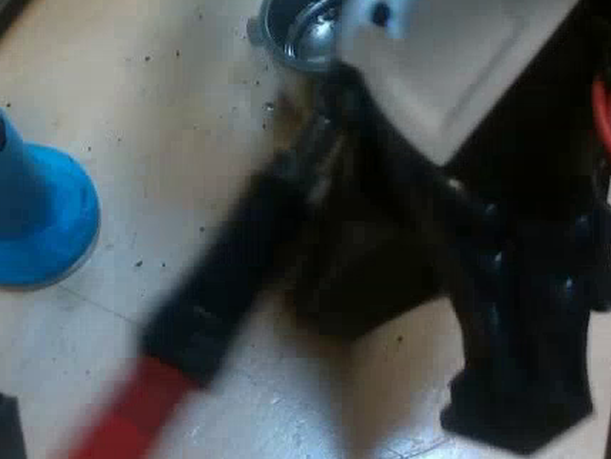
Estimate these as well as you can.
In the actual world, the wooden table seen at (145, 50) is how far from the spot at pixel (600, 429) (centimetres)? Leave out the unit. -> 21.0
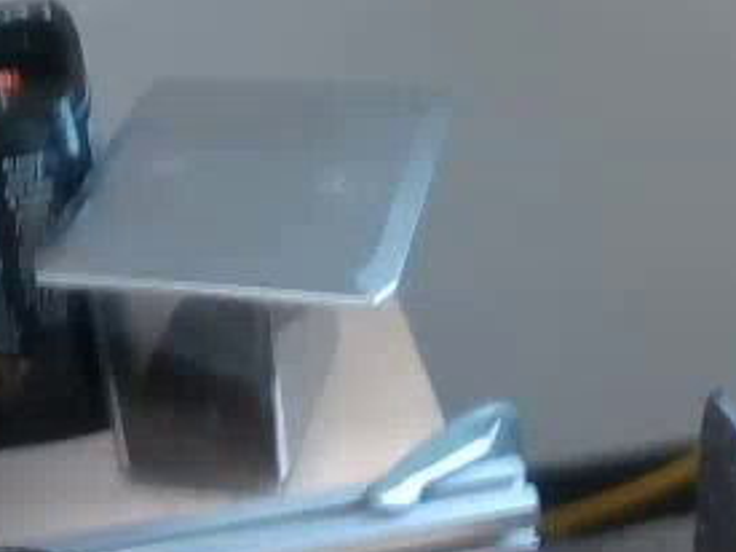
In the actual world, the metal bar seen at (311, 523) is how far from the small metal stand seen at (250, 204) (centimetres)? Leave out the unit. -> 12.5
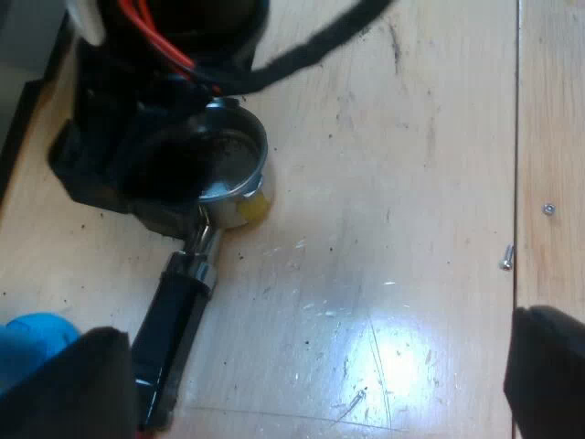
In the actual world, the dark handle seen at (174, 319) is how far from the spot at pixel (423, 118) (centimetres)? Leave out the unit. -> 17.8
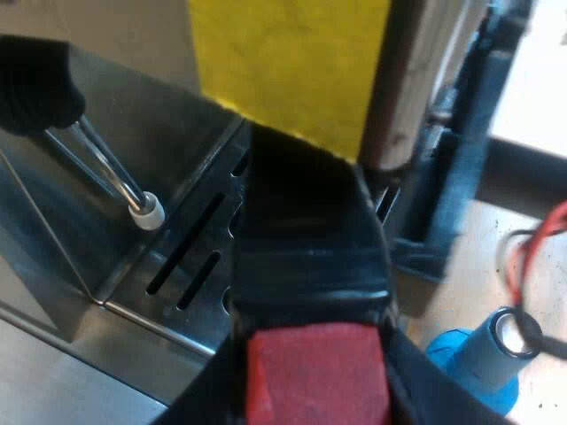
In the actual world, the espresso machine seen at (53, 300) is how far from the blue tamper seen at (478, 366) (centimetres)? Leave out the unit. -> 18.9
